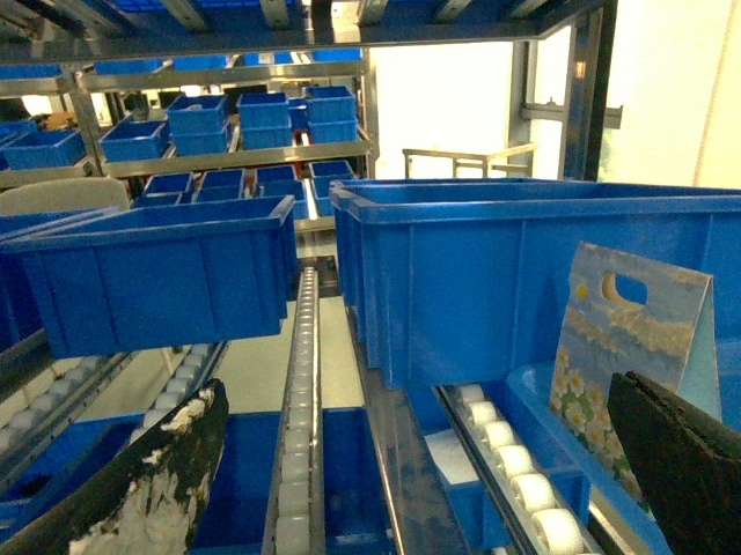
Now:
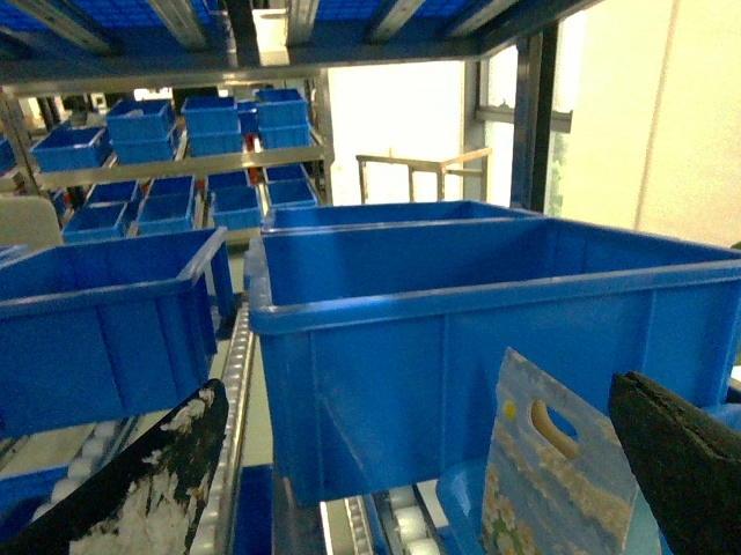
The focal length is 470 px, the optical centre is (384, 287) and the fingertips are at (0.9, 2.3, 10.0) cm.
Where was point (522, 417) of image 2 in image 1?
[594, 293]
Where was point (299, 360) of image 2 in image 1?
[398, 251]
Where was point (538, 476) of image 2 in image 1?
[609, 336]
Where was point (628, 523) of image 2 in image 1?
[690, 340]
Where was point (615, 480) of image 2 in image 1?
[680, 310]
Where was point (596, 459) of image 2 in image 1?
[664, 300]
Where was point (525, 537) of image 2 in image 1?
[593, 395]
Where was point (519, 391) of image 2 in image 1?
[591, 272]
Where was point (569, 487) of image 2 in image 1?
[637, 332]
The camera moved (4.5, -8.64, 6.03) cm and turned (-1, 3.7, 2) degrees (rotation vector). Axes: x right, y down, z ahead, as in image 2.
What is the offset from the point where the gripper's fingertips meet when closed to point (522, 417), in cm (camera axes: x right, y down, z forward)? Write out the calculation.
Match in image 1: (594, 293)
Lens distortion: small
With the camera's turn undone = (594, 293) rotated by (1, -3.7, -2) degrees = (559, 278)
Shift in y = 278 − 417 = -139 px
Pixels from centre = 278 − 287 = -9 px
Depth = (focal length × move down − pixels from centre × move ahead) ÷ shift = (470 × (-8.64) − (-9) × 6.03) ÷ (-139) = (-4060.8 − (-54.27)) ÷ (-139) = -4006.53 ÷ (-139) = 28.8 cm
Right of the camera = (x − centre x) × depth ÷ focal length = (522 − 384) × 28.8 ÷ 470 = 8.5 cm
Down from the camera = (y − centre y) × depth ÷ focal length = (417 − 287) × 28.8 ÷ 470 = 8.0 cm
From the fingertips = (right, down, depth) − fingertips = (8.5, 8.0, 28.8) − (0.9, 2.3, 10.0) = (7.6, 5.7, 18.8) cm
Between the fingers? no
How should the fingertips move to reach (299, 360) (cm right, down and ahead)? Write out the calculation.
Match in image 1: (398, 251)
Lens distortion: small
With the camera's turn undone = (398, 251) rotated by (1, -3.7, -2) degrees = (366, 243)
Shift in y = 243 − 360 = -117 px
Pixels from centre = 243 − 287 = -44 px
Depth = (focal length × move down − pixels from centre × move ahead) ÷ shift = (470 × (-8.64) − (-44) × 6.03) ÷ (-117) = (-4060.8 − (-265.32)) ÷ (-117) = -3795.48 ÷ (-117) = 32.4 cm
Right of the camera = (x − centre x) × depth ÷ focal length = (299 − 384) × 32.4 ÷ 470 = -5.9 cm
Down from the camera = (y − centre y) × depth ÷ focal length = (360 − 287) × 32.4 ÷ 470 = 5.0 cm
From the fingertips = (right, down, depth) − fingertips = (-5.9, 5.0, 32.4) − (0.9, 2.3, 10.0) = (-6.8, 2.7, 22.4) cm
Between the fingers? no
